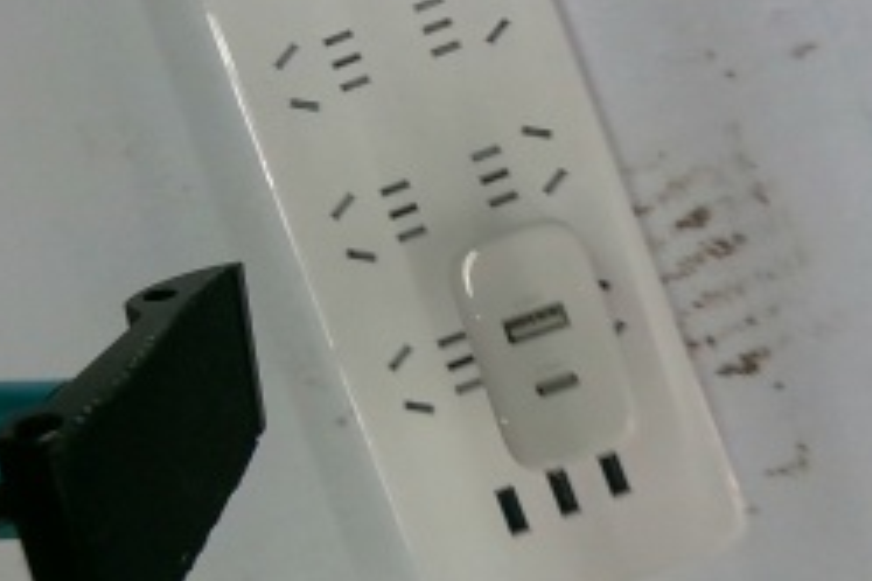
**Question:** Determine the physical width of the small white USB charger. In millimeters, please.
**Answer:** The span of the small white USB charger from edge to edge is 36 millimeters.

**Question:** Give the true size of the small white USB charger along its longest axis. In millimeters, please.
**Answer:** Judging from the image, the small white USB charger is about 61 millimeters long.

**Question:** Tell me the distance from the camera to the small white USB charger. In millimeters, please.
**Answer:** The small white USB charger is at a depth of 197 millimeters.

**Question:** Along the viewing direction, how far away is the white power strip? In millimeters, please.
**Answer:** The distance between the lens and the white power strip is 198 millimeters.

